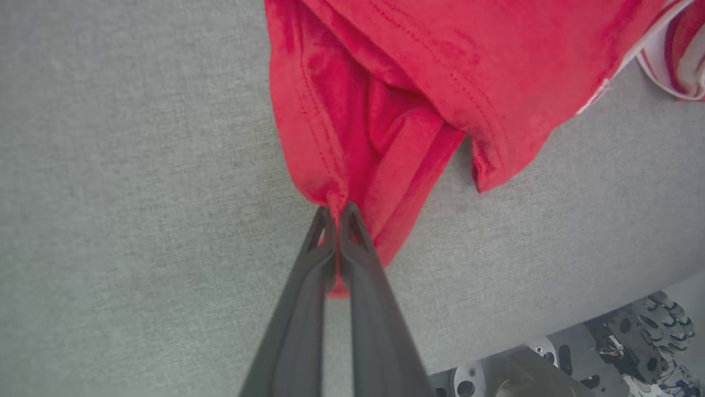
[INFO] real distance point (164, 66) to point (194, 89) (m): 0.020
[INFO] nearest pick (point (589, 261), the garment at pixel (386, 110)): garment at pixel (386, 110)
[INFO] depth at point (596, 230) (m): 0.180
